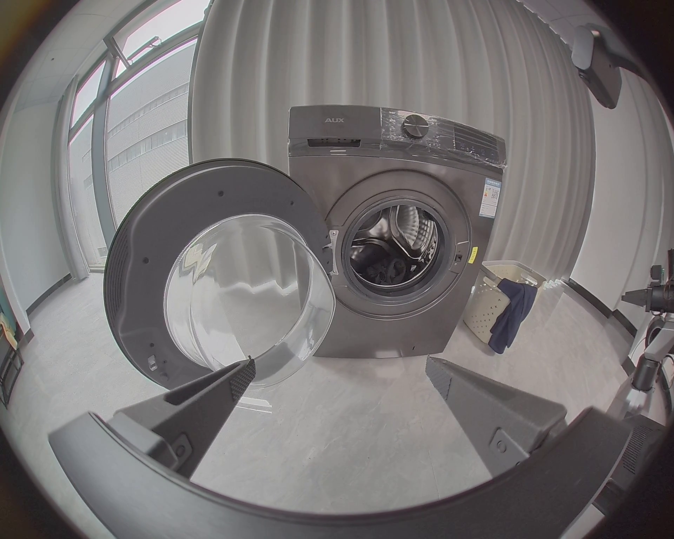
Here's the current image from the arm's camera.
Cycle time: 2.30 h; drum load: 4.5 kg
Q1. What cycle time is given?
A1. 2.30 h

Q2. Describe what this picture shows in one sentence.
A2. A front-loading washing machine stands with its round door open in front of a pale curtain, with a laundry basket beside it and a gripper in the foreground.

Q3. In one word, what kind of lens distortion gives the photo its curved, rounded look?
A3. Fisheye

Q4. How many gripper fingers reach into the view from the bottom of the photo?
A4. Two fingers

Q5. Identify the one closer to the camera: point column 333, row 378 or the grey washing machine located at column 392, row 148.
A5. grey washing machine located at column 392, row 148

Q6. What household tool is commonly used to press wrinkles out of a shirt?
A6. An iron

